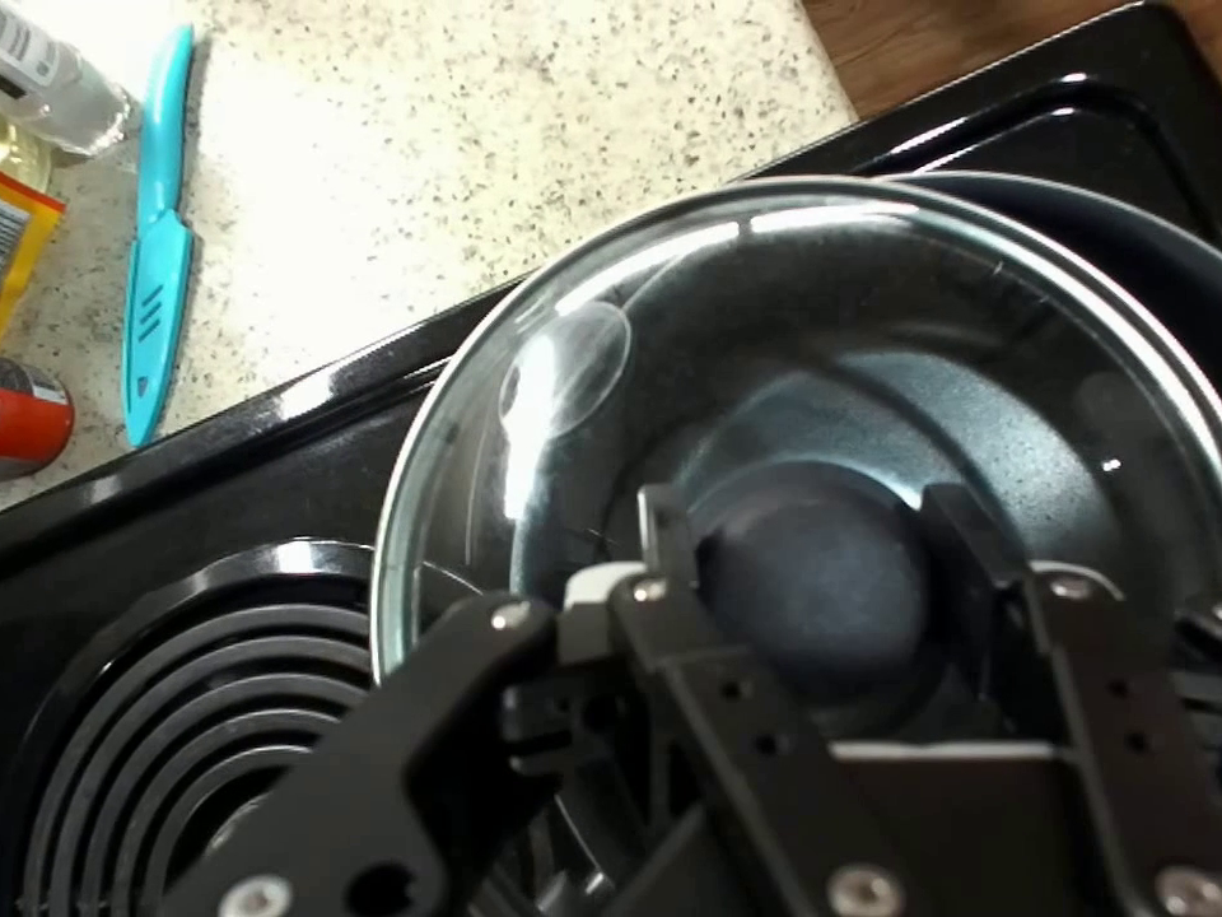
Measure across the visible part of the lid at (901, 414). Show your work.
Real size ~ 16.7 cm
Endpoints: (380, 537), (1182, 349)
Apparent size = sqrt((1182 - 380)**2 + (537 - 349)**2) = 824 px
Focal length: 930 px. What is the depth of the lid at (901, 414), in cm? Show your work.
Depth = focal length * real size / apparent size = 930 * 16.7 / 824 = 18.8 cm
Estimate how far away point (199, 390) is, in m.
0.412
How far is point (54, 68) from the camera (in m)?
0.396
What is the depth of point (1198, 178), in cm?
29.9
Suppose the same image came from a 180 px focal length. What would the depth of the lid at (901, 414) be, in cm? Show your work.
Depth = focal length * real size / apparent size = 180 * 16.7 / 824 = 3.6 cm
